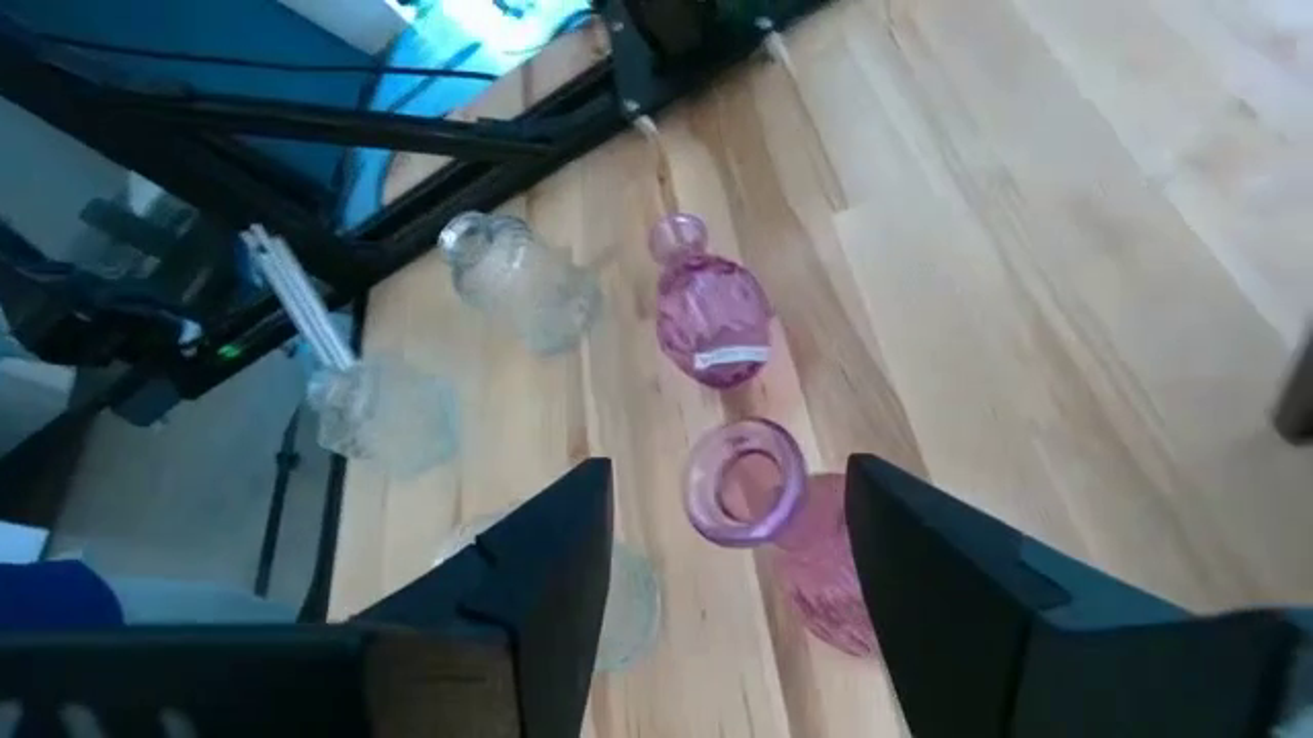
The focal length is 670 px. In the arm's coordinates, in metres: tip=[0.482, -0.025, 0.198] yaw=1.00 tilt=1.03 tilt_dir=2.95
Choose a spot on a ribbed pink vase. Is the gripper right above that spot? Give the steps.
Ribbed pink vase: at (753, 501)
Going straight down, the gripper lands at: (967, 656)
Gap right in the image ≈ -0.022 m
Gap up in the image ≈ 0.019 m
Image right, in the arm's axes = (cos(yaw), sin(yaw)) = (cos(1.00), sin(1.00)) = (0.540, 0.841)
Image up, in the arm's axes = (-sin(yaw), cos(yaw)) = (-0.841, 0.540)
Move = gap right · image right + gap up · image up = -0.022 · (0.540, 0.841) + 0.019 · (-0.841, 0.540) = (-0.028, -0.008) m
New position = tip + move = (0.482, -0.025) + (-0.028, -0.008) = (0.454, -0.033) m
Length of the move = √((-0.028)² + (-0.008)²) = 0.029 m
Lined up (within 0.02 m)? 0.029 ≥ 0.02, so no
